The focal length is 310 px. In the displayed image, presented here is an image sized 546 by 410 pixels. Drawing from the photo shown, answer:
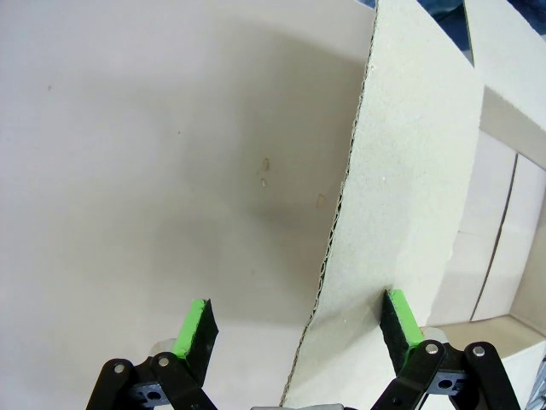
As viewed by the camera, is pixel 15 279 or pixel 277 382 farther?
pixel 277 382

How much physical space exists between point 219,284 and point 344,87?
18.2cm

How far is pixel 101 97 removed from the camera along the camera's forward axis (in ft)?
0.651

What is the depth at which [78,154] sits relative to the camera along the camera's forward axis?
19.9cm

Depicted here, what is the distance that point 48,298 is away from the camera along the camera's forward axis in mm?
203

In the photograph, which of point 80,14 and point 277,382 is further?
point 277,382

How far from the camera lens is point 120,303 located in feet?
0.744

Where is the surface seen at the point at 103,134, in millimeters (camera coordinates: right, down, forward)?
(-121, -57, 204)

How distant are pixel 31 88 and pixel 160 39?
0.358 ft

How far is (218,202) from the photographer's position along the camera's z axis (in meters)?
0.223

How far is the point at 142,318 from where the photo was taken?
236 mm

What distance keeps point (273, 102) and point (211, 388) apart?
250mm

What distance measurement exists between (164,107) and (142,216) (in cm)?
8.4

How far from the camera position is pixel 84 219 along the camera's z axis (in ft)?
0.682

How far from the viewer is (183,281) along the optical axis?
23.7 cm

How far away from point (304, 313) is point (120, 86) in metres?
0.234

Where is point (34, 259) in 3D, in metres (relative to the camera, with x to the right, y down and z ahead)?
(-0.183, 0.037, 0.195)

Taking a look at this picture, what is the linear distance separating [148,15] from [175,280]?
0.702 ft

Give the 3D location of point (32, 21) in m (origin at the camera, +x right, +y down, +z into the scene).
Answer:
(-0.186, -0.151, 0.161)

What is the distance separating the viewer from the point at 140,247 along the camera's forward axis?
8.91 inches
